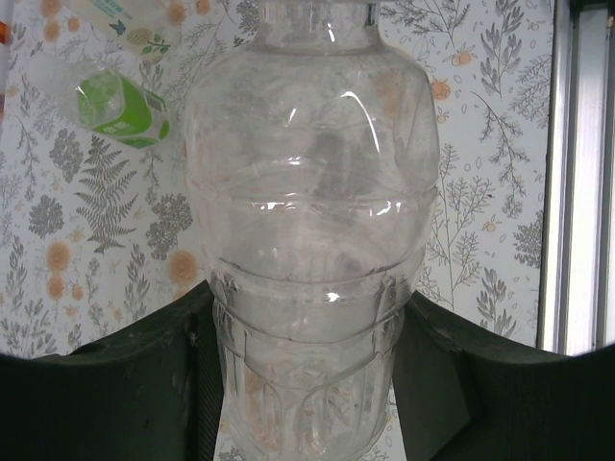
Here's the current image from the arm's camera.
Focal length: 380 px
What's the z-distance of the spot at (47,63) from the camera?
0.324 m
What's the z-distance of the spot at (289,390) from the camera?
0.107 m
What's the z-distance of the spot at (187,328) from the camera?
0.091 m
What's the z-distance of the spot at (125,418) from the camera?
0.062 m
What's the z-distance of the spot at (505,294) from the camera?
0.354 m
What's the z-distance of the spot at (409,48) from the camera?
0.389 m
